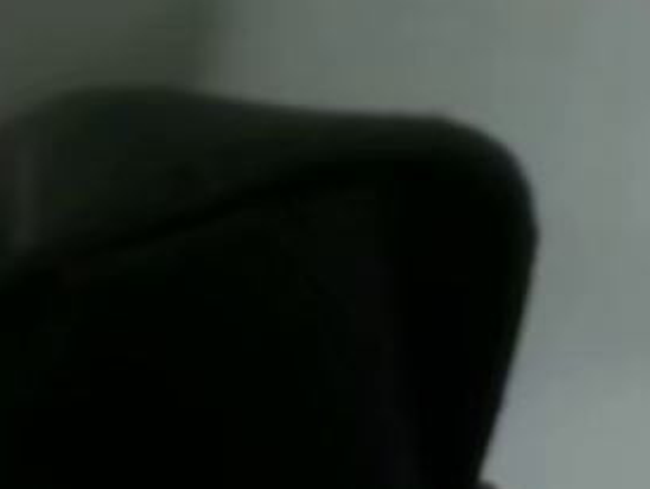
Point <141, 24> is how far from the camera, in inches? 8.6
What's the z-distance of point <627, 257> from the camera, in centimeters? 20.9
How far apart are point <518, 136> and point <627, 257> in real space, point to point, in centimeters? 2.4
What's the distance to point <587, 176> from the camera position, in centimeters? 20.4
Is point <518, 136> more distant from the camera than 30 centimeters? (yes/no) No
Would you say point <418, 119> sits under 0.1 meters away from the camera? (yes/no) No
